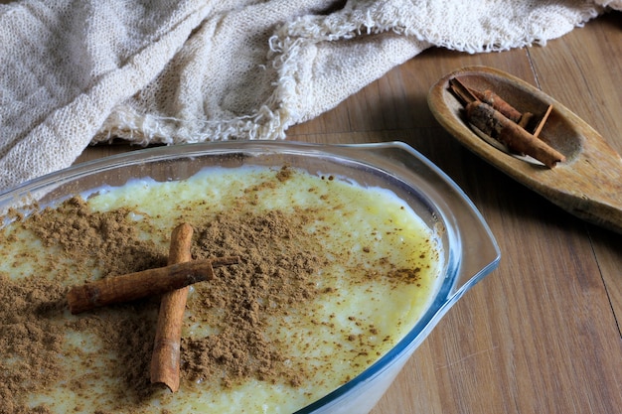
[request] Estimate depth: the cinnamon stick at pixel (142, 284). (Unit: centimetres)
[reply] It's roughly 54.8 cm from the lens.
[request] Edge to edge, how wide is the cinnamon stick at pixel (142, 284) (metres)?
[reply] I'd put it at 0.011 m.
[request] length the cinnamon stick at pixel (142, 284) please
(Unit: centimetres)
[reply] close to 7.8 cm
